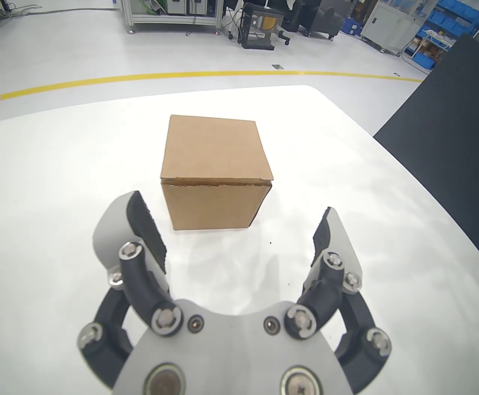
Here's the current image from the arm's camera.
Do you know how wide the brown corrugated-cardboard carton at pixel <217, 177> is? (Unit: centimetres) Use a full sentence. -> The span of the brown corrugated-cardboard carton at pixel <217, 177> from edge to edge is 8 centimetres.
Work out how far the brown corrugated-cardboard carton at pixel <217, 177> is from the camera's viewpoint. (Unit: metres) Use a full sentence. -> The brown corrugated-cardboard carton at pixel <217, 177> sits 0.13 metres from the camera.
